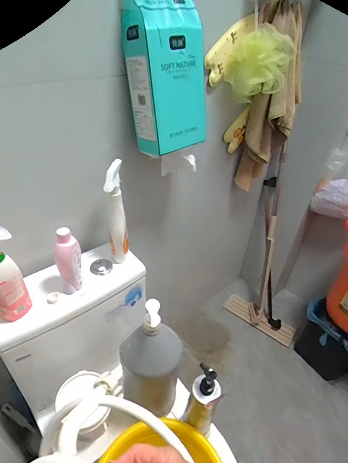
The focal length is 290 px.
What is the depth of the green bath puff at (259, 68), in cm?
83.3
